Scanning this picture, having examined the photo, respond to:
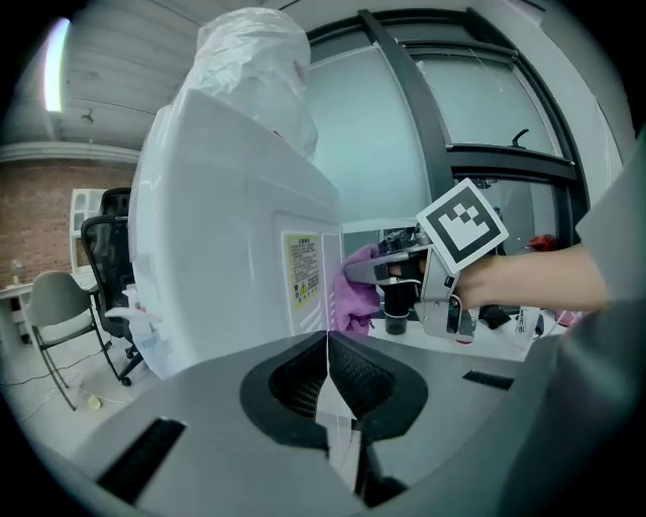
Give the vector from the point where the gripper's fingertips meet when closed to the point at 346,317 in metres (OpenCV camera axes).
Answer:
(0.024, 0.034, 0.101)

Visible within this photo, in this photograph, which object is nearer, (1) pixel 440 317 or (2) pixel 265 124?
(1) pixel 440 317

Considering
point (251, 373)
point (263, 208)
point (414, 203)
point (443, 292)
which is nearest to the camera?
point (251, 373)

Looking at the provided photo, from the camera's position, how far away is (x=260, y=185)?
0.101 m

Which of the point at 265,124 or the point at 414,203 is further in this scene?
the point at 414,203

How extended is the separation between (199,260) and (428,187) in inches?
29.70

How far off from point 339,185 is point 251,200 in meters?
0.699

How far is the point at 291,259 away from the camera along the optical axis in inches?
5.37

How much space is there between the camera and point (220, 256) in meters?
0.090

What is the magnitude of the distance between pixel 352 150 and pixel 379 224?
38.7 cm

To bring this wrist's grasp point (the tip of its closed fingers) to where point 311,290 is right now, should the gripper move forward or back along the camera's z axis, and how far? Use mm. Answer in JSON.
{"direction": "forward", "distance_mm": 60}

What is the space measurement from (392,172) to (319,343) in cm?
73.2

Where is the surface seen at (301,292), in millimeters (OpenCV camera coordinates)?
(-24, 35, 150)

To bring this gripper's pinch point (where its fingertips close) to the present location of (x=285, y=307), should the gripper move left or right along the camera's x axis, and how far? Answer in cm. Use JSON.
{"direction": "left", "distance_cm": 4.2}

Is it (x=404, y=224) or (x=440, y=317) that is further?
(x=404, y=224)

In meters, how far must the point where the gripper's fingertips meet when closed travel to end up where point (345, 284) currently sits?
0.116

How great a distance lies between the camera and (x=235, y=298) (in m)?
0.081

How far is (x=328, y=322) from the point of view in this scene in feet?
0.693

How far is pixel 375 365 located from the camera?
0.062 m

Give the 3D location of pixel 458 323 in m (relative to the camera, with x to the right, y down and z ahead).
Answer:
(0.147, 0.073, 0.128)

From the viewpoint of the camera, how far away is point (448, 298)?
0.413 ft

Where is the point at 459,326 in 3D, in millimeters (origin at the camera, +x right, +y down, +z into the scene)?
(149, 76, 127)

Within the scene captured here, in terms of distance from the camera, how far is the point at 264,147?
0.340ft

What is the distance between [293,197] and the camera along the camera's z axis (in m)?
0.142

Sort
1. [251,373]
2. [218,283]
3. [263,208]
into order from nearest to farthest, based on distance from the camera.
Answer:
[251,373], [218,283], [263,208]

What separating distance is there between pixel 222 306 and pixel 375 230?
69.0 centimetres

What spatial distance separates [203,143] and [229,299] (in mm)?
90
